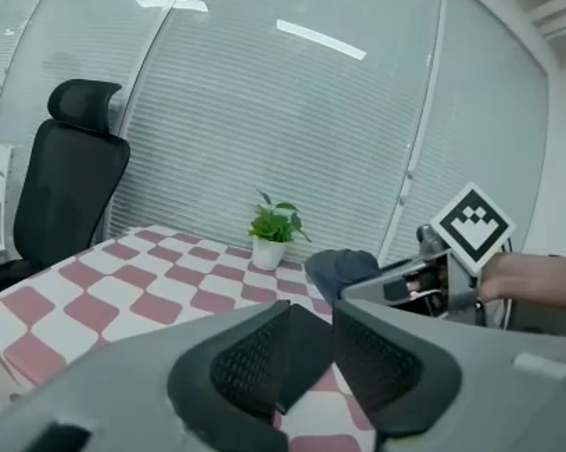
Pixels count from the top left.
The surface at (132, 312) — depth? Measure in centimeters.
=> The camera sees the surface at (132, 312) at a depth of 31.4 cm.
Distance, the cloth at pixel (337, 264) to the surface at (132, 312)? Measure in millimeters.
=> The actual distance between the cloth at pixel (337, 264) and the surface at (132, 312) is close to 343 mm.
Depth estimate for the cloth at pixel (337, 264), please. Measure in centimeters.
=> From the viewpoint of this photo, the cloth at pixel (337, 264) is 24.4 cm away.
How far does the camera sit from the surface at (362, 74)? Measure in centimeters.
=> The estimated depth of the surface at (362, 74) from the camera is 61.9 cm.
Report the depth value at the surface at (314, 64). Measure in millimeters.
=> Relative to the camera, the surface at (314, 64) sits at a depth of 611 mm.
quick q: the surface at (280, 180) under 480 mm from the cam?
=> No
